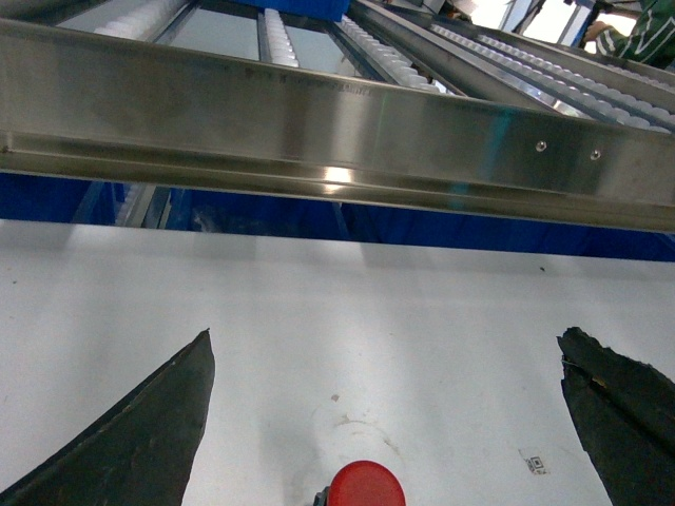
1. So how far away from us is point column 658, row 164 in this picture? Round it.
roughly 38 centimeters
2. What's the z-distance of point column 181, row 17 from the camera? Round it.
roughly 60 centimeters
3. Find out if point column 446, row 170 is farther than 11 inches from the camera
yes
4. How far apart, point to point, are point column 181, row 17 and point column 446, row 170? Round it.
roughly 49 centimeters
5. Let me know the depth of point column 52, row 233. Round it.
roughly 36 centimeters
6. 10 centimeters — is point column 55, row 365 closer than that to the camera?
no
